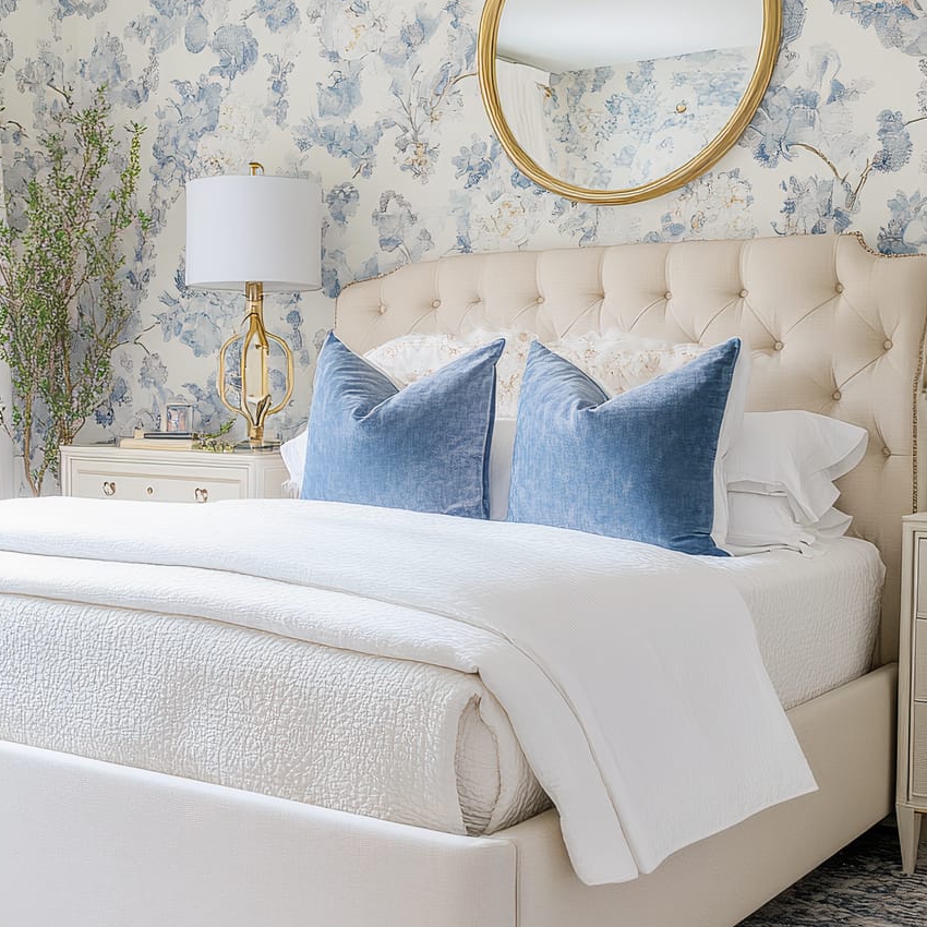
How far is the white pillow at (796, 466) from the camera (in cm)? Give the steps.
Endpoints: (743, 415), (861, 461)
Actual size: about 26.0 cm
Size in the image = sqrt((861 - 743)^2 + (461 - 415)^2) = 127 px
Focal length: about 1380 px
Depth = focal length * actual size / size in the image = 1380 * 26.0 / 127 = 282.5 cm
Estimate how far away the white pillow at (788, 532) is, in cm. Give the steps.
Endpoints: (727, 523), (850, 523)
Actual size: about 24.2 cm
Size in the image = 850 - 727 = 123 px
Depth = focal length * actual size / size in the image = 1380 * 24.2 / 123 = 271.5 cm
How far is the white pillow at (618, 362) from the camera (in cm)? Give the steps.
Endpoints: (550, 348), (701, 352)
Actual size: about 34.3 cm
Size in the image = sqrt((701 - 550)^2 + (352 - 348)^2) = 151 px
Depth = focal length * actual size / size in the image = 1380 * 34.3 / 151 = 313.5 cm
